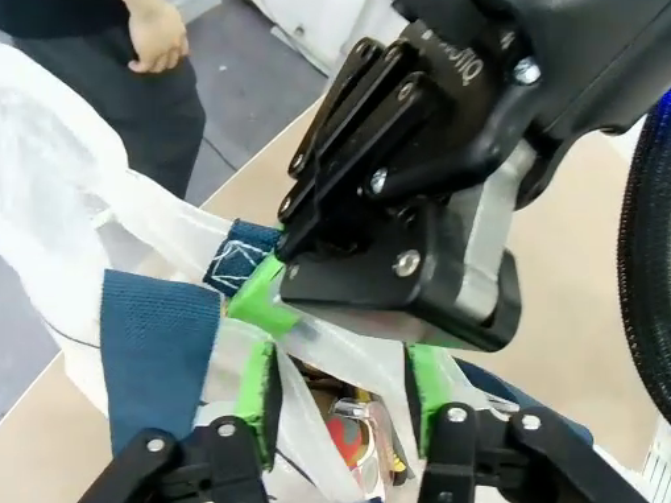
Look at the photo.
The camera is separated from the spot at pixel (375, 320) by 0.3 feet.
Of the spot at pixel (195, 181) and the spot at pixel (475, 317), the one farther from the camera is the spot at pixel (195, 181).
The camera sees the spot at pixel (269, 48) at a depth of 5.7 feet.
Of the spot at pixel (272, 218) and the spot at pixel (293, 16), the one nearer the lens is the spot at pixel (272, 218).
